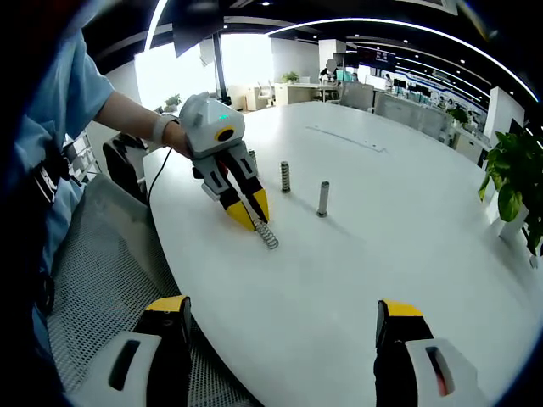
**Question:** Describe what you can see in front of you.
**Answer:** A person in a light blue top is using a white hand-held gripper with yellow-tipped fingers to hold a small metal spring over a white table. Two more small, upright metal pieces stand on the table, with a green plant at the right edge. Behind the table is a bright open-plan office with desks and curved ceiling lights.

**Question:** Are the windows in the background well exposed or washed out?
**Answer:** Washed out and very bright

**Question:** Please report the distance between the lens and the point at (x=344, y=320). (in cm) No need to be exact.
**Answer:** 16

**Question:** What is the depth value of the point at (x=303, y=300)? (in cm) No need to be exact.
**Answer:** 19

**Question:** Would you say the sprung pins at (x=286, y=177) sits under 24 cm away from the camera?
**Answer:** no

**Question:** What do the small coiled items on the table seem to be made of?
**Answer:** Metal

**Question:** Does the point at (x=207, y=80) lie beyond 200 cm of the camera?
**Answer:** yes

